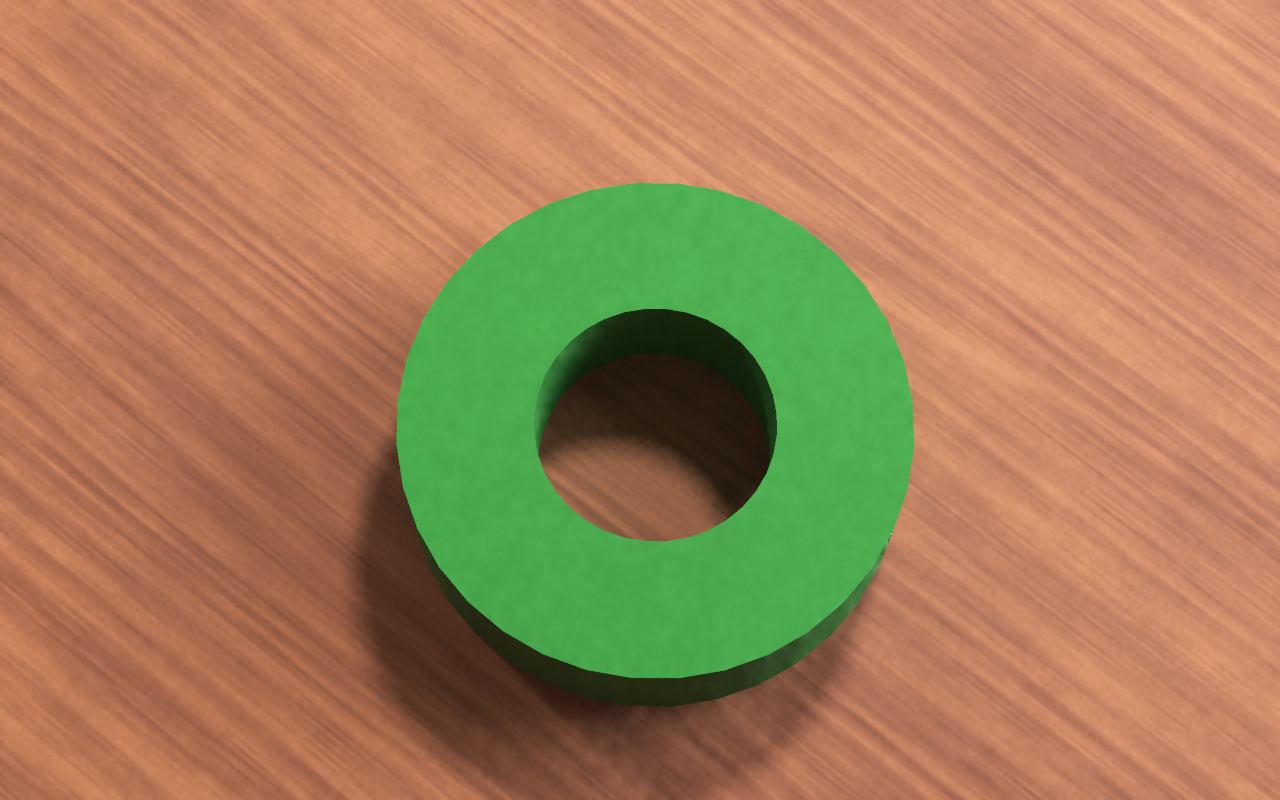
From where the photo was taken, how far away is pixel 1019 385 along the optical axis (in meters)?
0.371

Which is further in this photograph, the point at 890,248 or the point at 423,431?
the point at 890,248

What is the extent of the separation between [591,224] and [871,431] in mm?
47

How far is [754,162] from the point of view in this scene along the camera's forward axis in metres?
0.380

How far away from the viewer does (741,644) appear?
34.0 cm

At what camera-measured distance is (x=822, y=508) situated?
0.345m

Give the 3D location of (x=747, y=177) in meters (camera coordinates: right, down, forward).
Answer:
(0.015, -0.032, 0.380)

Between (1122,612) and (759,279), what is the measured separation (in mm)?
67

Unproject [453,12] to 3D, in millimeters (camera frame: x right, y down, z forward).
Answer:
(-27, -56, 387)

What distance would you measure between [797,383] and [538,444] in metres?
0.038

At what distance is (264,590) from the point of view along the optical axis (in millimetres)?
361

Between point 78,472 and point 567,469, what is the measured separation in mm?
67

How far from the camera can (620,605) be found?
34.1cm

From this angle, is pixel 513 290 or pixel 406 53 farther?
pixel 406 53

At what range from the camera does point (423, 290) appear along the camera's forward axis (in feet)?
1.228

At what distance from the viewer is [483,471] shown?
347 mm

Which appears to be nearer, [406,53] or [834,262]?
[834,262]

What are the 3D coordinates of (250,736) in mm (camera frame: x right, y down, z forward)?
(-52, 45, 355)

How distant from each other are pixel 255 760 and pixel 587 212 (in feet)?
0.281

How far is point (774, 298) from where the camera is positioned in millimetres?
354

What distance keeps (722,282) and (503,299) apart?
29 millimetres
